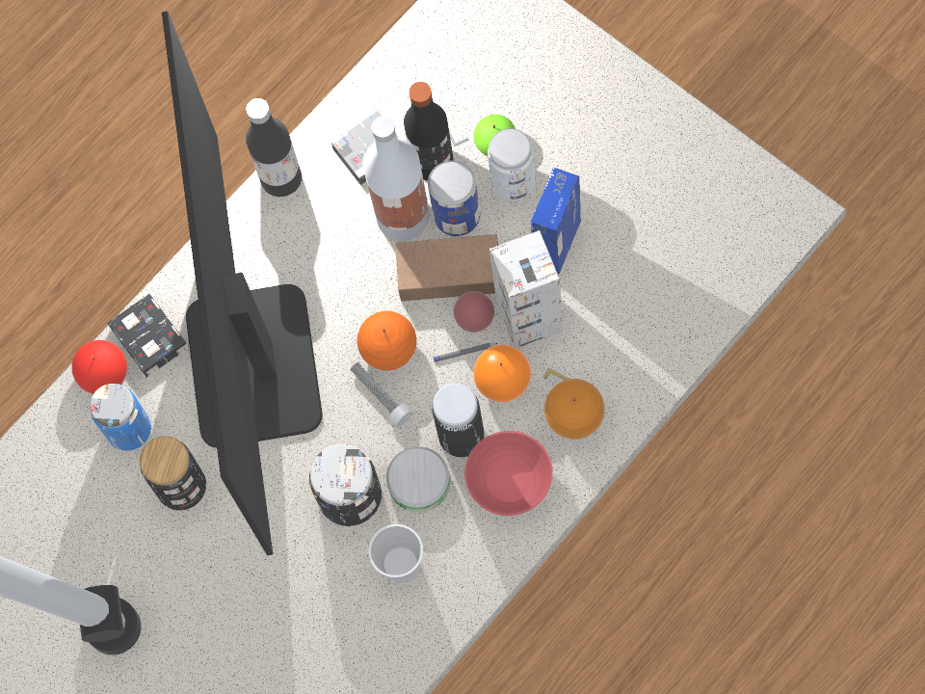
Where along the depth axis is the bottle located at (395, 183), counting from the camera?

3.0 meters

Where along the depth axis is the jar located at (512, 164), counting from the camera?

3.1 meters

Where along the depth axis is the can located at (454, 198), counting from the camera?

3.0 meters

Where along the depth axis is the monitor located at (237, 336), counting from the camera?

2.9 meters

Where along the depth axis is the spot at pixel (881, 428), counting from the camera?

3.8 meters

